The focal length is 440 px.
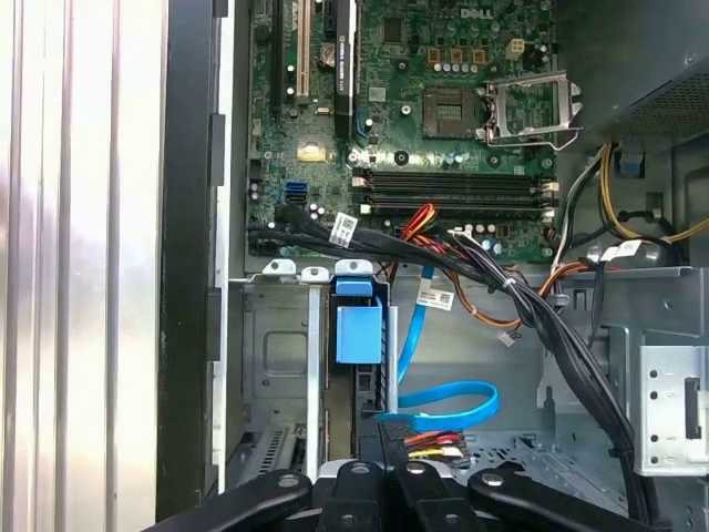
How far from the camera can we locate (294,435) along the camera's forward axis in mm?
324

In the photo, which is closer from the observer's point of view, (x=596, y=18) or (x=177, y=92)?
(x=177, y=92)

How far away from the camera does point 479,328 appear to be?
363mm

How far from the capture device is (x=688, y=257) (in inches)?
13.61

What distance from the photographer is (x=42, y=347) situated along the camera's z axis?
0.351 m

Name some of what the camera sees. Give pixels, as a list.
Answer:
- blue flat cable (455,420)

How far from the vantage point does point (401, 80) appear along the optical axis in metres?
0.352

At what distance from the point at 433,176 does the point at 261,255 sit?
0.483 ft

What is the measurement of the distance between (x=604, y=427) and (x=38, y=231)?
42.5cm

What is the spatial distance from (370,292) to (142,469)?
0.907 feet

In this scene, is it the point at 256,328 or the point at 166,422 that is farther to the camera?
the point at 256,328

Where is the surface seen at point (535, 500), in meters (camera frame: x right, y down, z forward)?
(0.042, 0.053, 0.100)

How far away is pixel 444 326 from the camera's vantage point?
0.362 metres

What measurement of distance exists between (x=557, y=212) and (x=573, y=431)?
171 millimetres

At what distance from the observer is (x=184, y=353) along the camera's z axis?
0.183 metres

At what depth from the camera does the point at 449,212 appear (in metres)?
0.334

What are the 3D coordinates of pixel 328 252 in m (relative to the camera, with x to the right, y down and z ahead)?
(-0.015, -0.012, 0.283)

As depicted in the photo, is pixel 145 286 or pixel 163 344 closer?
pixel 163 344
